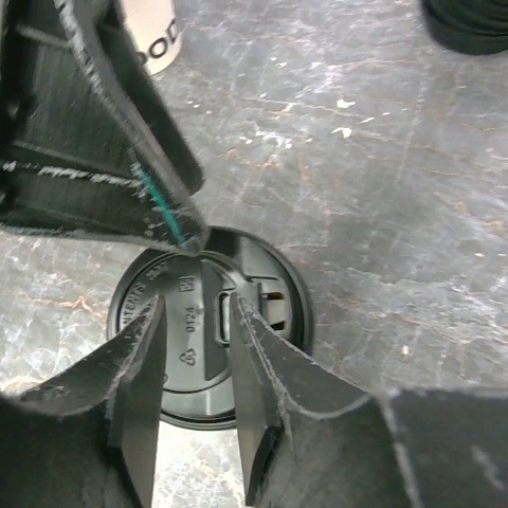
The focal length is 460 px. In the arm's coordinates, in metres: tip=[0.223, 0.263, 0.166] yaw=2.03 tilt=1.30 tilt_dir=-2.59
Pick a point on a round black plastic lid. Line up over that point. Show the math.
Round black plastic lid: at (239, 267)
Where the gripper would land: (221, 329)
Gap right in the picture ≈ 0.008 m
Gap up in the picture ≈ 0.023 m
Picture right, in the arm's axes = (cos(yaw), sin(yaw)) = (cos(2.03), sin(2.03)) = (-0.443, 0.896)
Picture up, in the arm's axes = (-sin(yaw), cos(yaw)) = (-0.896, -0.443)
Move = gap right * picture right + gap up * picture up = 0.008 * (-0.443, 0.896) + 0.023 * (-0.896, -0.443) = (-0.024, -0.003) m
Target = tip + move = (0.223, 0.263) + (-0.024, -0.003) = (0.199, 0.260) m
Length of the move = sqrt((-0.024)^2 + (-0.003)^2) = 0.024 m
Lined up before moving (within 0.02 m)? 0.024 >= 0.02, so no
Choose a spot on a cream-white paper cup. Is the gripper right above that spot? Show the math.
Cream-white paper cup: at (152, 26)
Where the gripper would land: (221, 329)
Gap right in the picture ≈ -0.073 m
Gap up in the picture ≈ 0.268 m
Picture right, in the arm's axes = (cos(yaw), sin(yaw)) = (cos(2.03), sin(2.03)) = (-0.443, 0.896)
Picture up, in the arm's axes = (-sin(yaw), cos(yaw)) = (-0.896, -0.443)
Move = gap right * picture right + gap up * picture up = -0.073 * (-0.443, 0.896) + 0.268 * (-0.896, -0.443) = (-0.208, -0.184) m
Target = tip + move = (0.223, 0.263) + (-0.208, -0.184) = (0.015, 0.079) m
Length of the move = sqrt((-0.208)^2 + (-0.184)^2) = 0.278 m
Lined up (within 0.02 m)? 0.278 >= 0.02, so no
